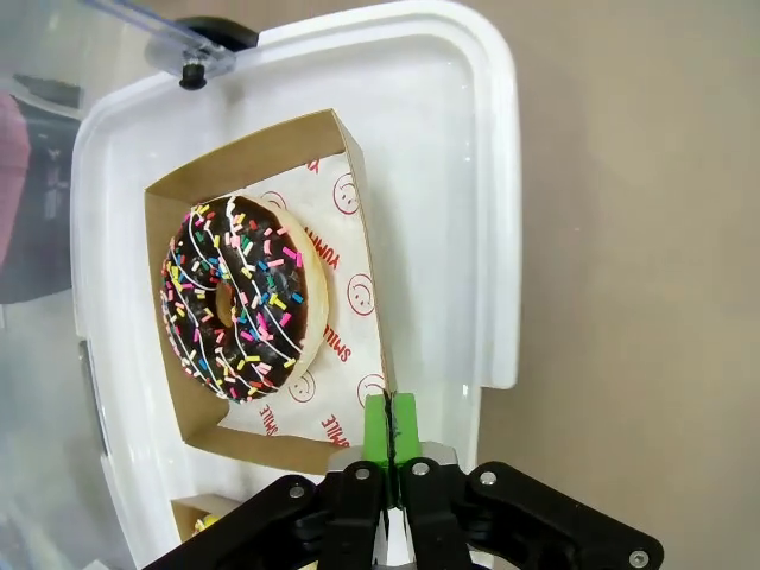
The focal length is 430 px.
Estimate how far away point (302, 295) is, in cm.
17.7
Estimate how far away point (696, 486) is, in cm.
17.4
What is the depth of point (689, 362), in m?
0.173
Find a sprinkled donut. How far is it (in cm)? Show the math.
Location: (244, 291)
Edge pixels: (217, 200), (270, 392)
Apparent size = √((270 − 217)² + (392 − 200)²) = 199 px
Physical size ≈ 9.1 cm
Distance = focal length × physical size / apparent size = 430 × 9.1 / 199 = 19.7 cm
